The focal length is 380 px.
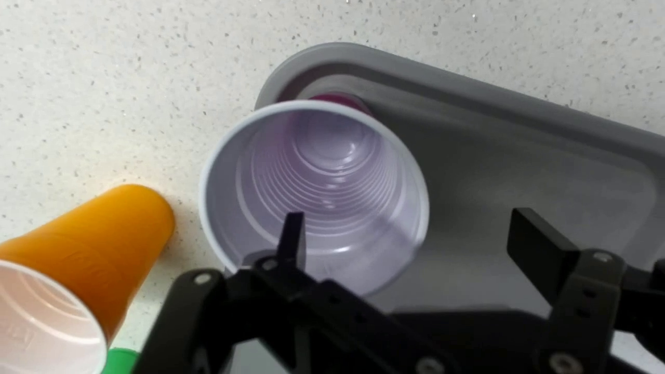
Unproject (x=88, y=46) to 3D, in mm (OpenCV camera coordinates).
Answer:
(-163, -90, 249)

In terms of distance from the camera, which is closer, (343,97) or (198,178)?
(343,97)

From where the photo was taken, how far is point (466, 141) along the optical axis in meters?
0.257

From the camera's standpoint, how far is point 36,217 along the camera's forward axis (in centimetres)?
31.0

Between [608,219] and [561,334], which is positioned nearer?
[561,334]

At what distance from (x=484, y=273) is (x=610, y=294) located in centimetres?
22.5

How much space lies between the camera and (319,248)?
0.207 m

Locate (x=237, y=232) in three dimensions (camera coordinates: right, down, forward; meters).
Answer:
(-0.046, 0.023, 0.175)

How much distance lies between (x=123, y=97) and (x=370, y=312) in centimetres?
25.1

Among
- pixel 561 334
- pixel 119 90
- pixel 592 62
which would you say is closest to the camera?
pixel 561 334

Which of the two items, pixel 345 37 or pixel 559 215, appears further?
pixel 559 215

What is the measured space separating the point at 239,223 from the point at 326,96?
10.7 cm

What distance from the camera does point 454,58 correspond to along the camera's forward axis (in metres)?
0.237

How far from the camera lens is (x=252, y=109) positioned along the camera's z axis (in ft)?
0.853

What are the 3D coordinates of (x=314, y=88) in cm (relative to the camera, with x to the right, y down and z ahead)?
(-1.4, -6.1, 24.4)

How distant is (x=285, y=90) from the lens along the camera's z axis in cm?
23.6

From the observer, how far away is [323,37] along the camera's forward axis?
237 mm

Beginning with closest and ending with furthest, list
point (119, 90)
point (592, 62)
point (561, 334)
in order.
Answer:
point (561, 334), point (592, 62), point (119, 90)

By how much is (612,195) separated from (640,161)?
1.10 inches

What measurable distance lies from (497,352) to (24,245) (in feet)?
0.735

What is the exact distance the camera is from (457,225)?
0.284 metres

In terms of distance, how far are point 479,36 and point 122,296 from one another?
260 millimetres

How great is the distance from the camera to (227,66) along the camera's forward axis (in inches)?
9.78
